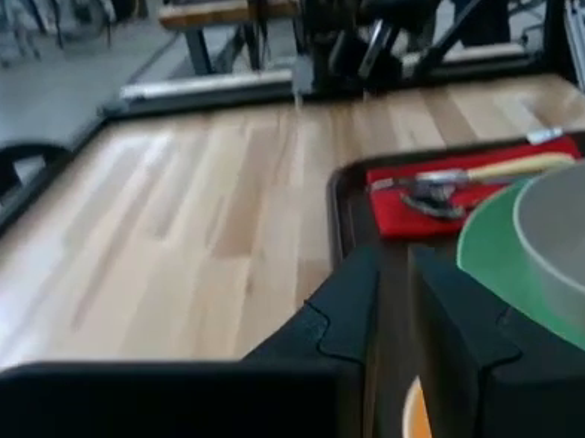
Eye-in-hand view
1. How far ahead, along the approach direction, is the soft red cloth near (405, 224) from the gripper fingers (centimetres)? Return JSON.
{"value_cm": 31.4}
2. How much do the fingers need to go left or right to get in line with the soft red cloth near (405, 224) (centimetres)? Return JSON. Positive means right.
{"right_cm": 3.6}
